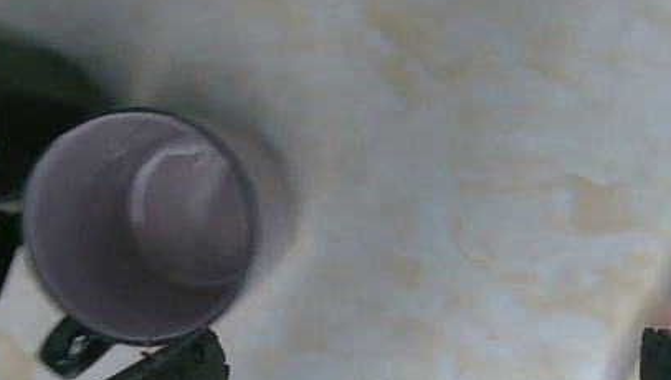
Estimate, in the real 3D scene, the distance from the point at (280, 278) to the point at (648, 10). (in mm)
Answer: 215 millimeters
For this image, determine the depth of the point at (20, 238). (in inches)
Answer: 12.8 inches
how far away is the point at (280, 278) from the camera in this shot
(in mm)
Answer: 355 millimeters
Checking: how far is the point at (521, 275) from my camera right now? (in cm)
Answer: 33.6 centimeters
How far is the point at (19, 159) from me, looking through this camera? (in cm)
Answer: 27.1 centimeters
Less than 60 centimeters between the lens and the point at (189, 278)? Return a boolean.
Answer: true
